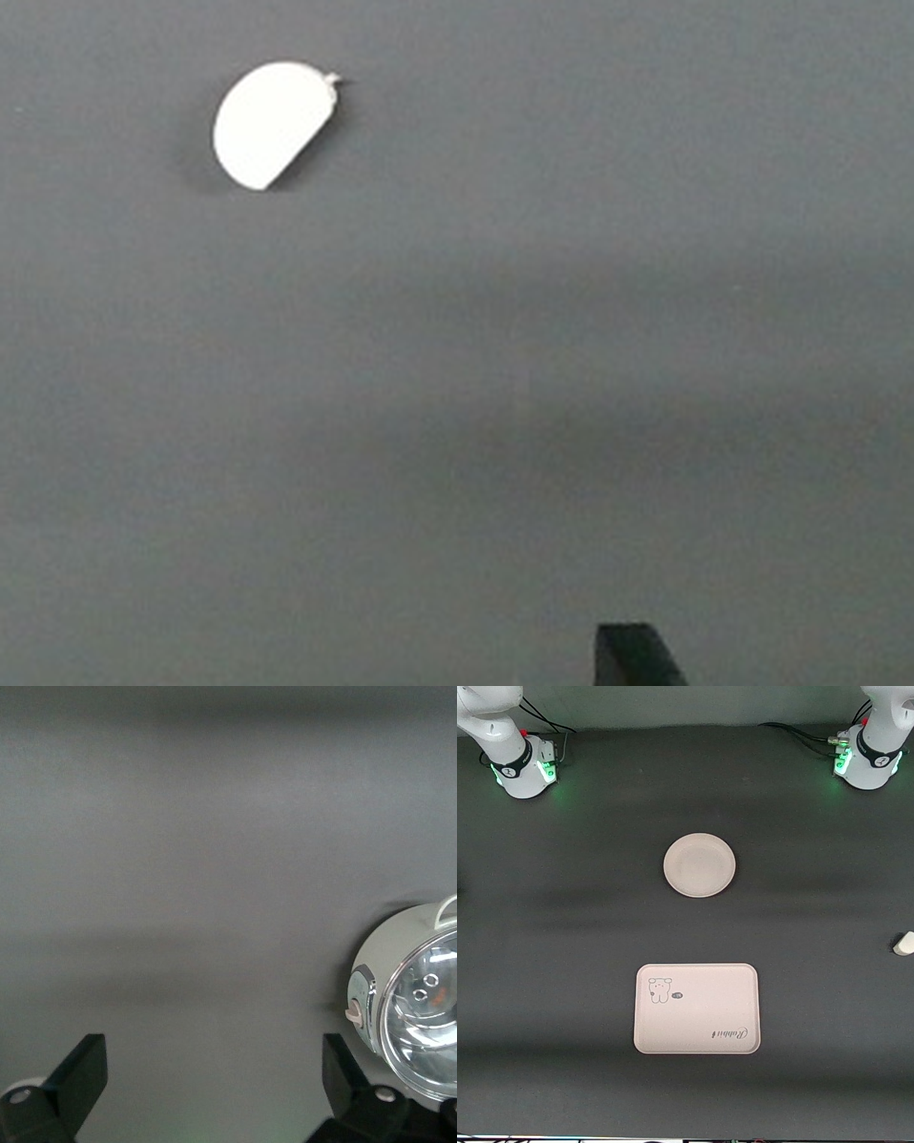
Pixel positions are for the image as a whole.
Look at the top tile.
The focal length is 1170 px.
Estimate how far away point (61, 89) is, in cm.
56.8
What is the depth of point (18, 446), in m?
0.61
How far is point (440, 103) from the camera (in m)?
0.57
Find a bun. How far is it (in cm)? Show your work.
Position in the image: (269, 128)
Endpoints: (222, 170), (314, 67)
Span in the image = √((314 - 222)² + (170 - 67)²) = 138 px
Physical span ≈ 6.6 cm
Distance from the camera = focal length × physical span / span in the image = 1170 × 6.6 / 138 = 56.0 cm
